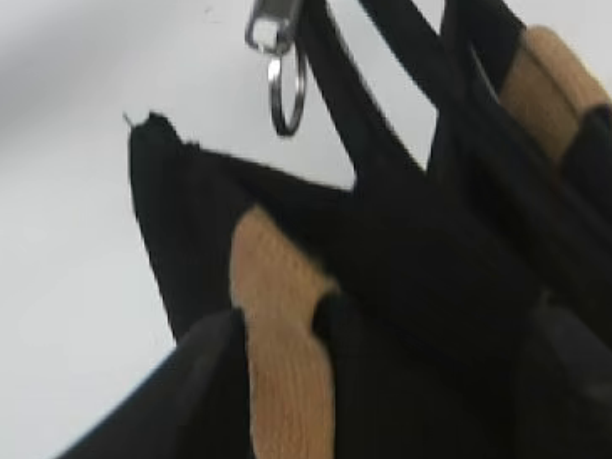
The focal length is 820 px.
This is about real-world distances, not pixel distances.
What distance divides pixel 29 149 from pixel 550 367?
1.230 feet

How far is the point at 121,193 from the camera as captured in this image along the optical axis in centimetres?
41.0

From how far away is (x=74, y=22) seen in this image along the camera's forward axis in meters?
0.46

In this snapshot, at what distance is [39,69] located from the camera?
1.487 ft

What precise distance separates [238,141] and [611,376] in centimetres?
32.9

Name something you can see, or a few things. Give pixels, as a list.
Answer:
- black zipper tape (342, 56)

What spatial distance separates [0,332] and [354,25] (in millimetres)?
225

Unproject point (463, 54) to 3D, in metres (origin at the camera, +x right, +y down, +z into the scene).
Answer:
(0.041, -0.046, 0.212)

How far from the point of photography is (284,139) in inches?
15.82

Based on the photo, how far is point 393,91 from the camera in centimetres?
40.6

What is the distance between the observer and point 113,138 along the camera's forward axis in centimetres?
42.6

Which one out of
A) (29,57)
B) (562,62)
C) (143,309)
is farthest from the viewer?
(29,57)

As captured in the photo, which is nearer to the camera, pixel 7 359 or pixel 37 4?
pixel 7 359

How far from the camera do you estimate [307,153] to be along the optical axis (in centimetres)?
39.9

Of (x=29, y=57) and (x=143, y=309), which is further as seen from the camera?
(x=29, y=57)

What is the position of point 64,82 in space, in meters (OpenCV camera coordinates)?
(-0.125, -0.077, 0.446)

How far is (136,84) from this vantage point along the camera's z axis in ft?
1.44

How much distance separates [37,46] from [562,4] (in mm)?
280
